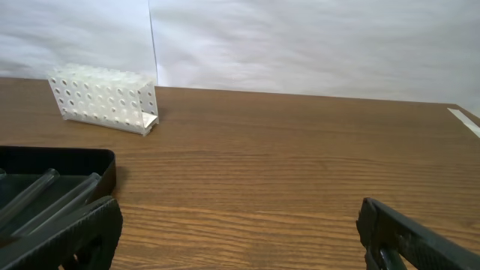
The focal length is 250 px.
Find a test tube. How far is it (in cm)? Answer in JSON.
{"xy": [22, 199], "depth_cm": 30.1}
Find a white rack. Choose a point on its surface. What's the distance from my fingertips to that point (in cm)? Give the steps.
Where the fingertips would meet: pixel (239, 212), depth ≈ 9.9 cm
White rack: pixel (103, 97), depth ≈ 44.4 cm
Ahead = object depth - fingertip depth = 44.4 - 9.9 = 34.5 cm
Right of the fingertips ≈ -24.5 cm
Down from the fingertips ≈ -10.4 cm
Total distance = sqrt(ahead^2 + right^2 + down^2) = sqrt(34.5^2 + (-24.5)^2 + (-10.4)^2) = 43.6 cm
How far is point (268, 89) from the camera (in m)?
0.62
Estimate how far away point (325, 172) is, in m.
0.38
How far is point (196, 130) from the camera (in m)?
0.46
